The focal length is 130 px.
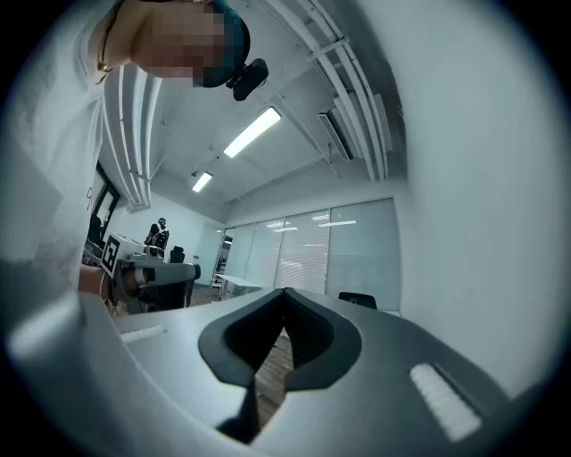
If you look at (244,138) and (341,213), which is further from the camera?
(341,213)

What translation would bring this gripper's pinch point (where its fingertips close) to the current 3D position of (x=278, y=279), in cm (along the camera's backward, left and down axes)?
(-252.1, 15.1, 104.4)

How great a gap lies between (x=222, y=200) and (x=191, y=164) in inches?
77.72

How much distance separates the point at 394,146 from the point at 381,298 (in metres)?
2.579

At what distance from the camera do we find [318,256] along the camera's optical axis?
2.295 meters

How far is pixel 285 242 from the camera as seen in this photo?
9.438ft

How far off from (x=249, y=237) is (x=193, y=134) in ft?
9.516

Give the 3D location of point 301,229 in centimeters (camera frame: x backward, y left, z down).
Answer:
(-274.2, -29.7, 8.1)

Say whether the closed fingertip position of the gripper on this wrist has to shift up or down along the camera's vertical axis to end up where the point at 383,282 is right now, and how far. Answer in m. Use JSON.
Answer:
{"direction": "down", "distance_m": 0.722}

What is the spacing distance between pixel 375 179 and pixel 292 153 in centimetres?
174.3

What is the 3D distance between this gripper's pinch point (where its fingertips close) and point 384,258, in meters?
2.103

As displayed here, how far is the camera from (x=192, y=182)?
3.716 meters

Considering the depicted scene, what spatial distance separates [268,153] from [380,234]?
2.676 metres

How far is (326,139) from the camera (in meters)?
2.290

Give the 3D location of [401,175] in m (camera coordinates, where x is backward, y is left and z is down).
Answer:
(-1.772, -1.926, -0.844)

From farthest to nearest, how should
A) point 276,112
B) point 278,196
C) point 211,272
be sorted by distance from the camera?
point 211,272
point 278,196
point 276,112

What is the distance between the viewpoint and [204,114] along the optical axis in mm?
1771

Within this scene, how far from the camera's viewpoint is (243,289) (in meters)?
2.752

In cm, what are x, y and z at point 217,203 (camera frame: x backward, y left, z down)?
(-470.2, 259.8, -85.5)

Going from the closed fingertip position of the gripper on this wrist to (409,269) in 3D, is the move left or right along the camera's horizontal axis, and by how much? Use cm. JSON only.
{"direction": "right", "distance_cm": 160.4}

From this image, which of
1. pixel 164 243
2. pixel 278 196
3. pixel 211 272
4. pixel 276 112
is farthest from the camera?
pixel 211 272

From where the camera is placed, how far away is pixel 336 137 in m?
1.693

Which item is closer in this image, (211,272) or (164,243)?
(164,243)

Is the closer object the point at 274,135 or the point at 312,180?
the point at 274,135

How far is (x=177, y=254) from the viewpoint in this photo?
134.72 inches

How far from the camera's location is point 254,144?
8.299 feet

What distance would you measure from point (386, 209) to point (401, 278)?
1.042 metres
